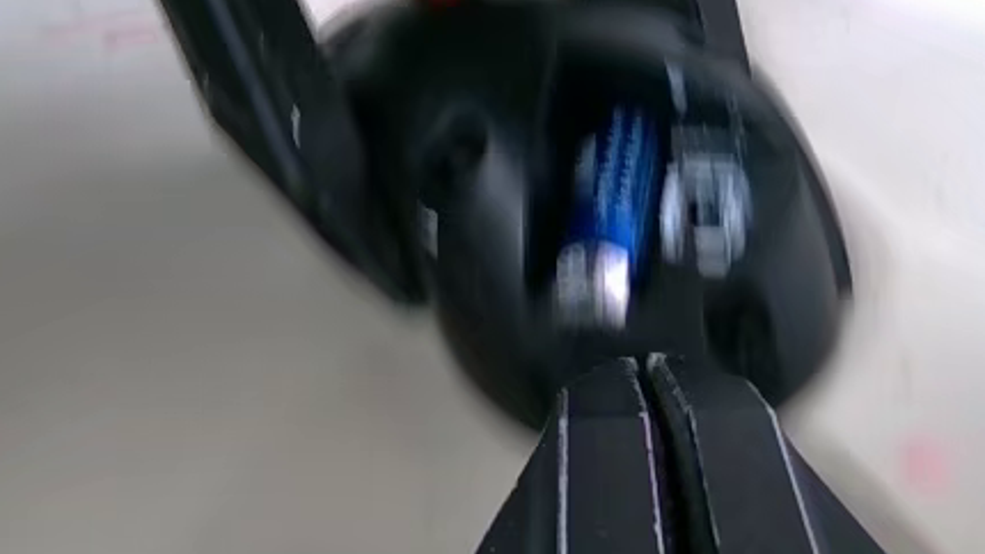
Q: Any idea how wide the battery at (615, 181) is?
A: 11 mm
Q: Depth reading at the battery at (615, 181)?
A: Maybe 116 mm.
